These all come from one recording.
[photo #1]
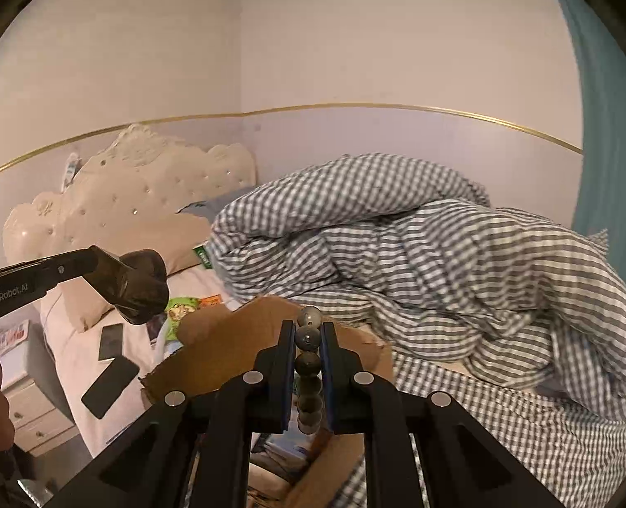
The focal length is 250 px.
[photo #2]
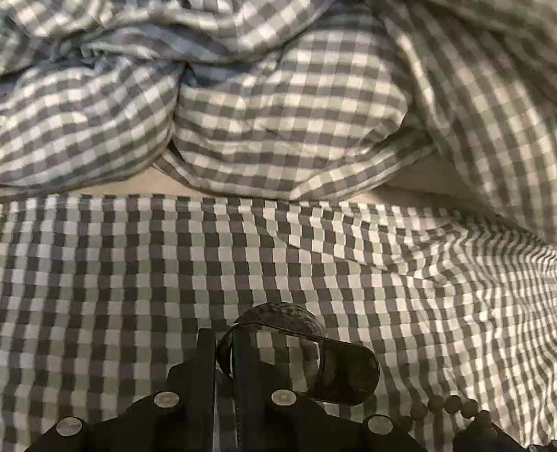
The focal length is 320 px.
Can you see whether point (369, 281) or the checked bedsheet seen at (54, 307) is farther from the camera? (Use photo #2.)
Point (369, 281)
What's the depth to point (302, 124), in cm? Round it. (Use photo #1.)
138cm
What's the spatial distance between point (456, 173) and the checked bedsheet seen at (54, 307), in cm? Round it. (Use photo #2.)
36cm
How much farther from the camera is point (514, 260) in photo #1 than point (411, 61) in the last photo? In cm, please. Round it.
13cm
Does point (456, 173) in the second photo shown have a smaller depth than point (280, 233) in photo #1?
Yes
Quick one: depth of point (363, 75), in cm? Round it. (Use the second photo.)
20cm
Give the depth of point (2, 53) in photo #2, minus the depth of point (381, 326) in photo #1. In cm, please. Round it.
-38cm
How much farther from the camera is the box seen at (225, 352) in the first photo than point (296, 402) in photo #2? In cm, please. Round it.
32cm
